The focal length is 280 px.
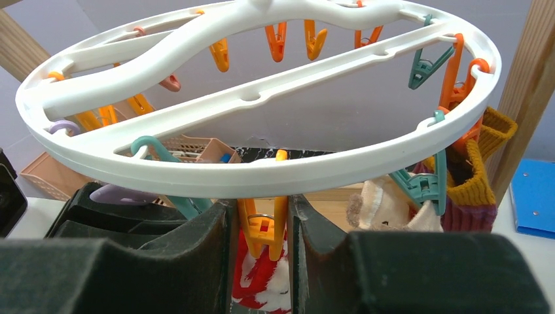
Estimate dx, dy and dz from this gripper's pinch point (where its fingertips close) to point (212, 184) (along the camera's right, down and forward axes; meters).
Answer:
(-0.019, -0.008, -0.035)

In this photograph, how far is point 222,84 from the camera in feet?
2.502

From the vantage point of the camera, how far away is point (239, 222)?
0.130m

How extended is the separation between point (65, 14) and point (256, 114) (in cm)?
53.7

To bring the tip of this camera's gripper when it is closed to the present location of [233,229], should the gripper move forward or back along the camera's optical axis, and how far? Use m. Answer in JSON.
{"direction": "back", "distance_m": 0.036}

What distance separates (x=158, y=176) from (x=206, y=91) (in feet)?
2.411

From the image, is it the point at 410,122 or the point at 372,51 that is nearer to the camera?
the point at 372,51

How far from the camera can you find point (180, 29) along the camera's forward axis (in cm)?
19.8

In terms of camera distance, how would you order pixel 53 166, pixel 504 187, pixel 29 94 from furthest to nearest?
pixel 53 166, pixel 504 187, pixel 29 94

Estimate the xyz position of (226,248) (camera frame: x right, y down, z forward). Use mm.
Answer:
(-18, 30, 97)

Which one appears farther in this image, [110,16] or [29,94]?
[110,16]

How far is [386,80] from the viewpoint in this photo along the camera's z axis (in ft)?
1.906

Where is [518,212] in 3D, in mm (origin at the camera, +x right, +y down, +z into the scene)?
(417, 91, 487)

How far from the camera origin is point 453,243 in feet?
0.110

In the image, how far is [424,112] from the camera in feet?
1.963

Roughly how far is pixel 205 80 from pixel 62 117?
2.125 ft

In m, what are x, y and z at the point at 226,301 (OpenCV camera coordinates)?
(-0.018, 0.049, 0.097)

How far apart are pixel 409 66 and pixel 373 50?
1.356 ft

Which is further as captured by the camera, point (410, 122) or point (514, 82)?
point (410, 122)

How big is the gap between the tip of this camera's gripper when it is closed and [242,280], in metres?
0.069

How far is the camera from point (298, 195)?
4.84 inches

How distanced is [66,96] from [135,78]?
0.039 metres

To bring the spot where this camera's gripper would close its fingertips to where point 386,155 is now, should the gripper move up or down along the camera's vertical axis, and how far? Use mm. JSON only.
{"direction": "up", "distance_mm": 20}

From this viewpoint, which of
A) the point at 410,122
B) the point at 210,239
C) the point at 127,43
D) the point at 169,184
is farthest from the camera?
the point at 410,122

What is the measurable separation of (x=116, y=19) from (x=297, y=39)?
482 millimetres

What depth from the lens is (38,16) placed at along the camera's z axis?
65.8 centimetres

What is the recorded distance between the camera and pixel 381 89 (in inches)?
23.56
